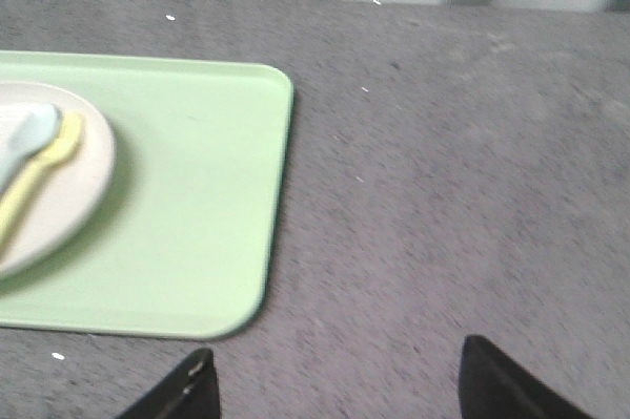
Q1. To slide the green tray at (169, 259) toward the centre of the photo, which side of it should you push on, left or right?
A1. left

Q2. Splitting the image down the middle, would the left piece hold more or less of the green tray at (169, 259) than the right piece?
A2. more

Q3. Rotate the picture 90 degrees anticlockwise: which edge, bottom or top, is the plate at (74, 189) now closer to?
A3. bottom

